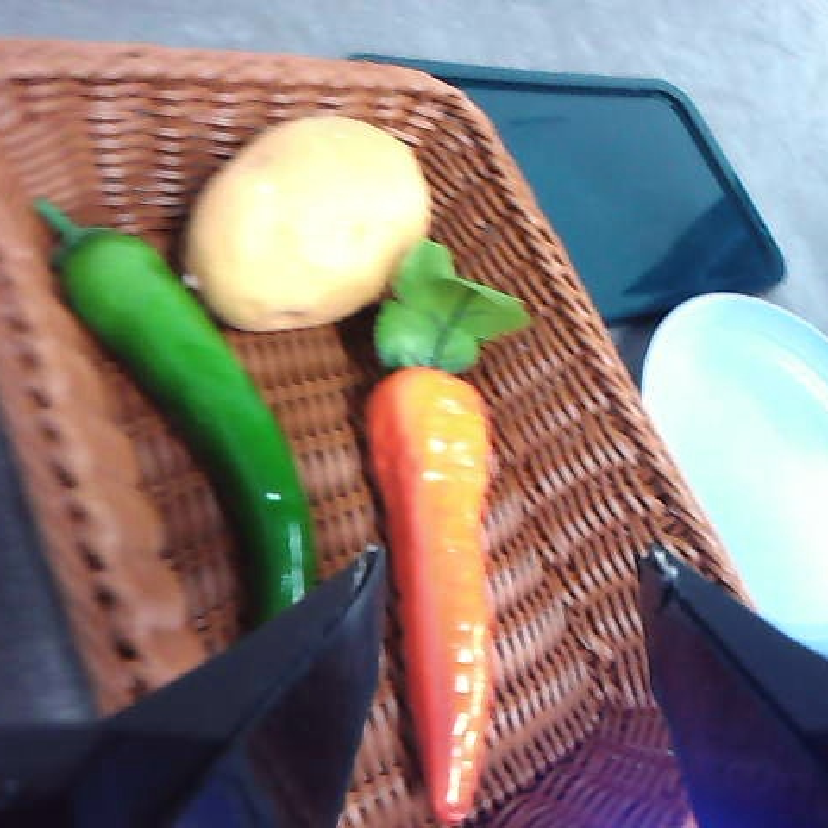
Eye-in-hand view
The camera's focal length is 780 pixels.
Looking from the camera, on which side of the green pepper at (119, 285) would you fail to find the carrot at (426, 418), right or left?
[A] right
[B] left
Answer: [B] left
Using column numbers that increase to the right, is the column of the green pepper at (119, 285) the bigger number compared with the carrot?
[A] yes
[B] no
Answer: [B] no
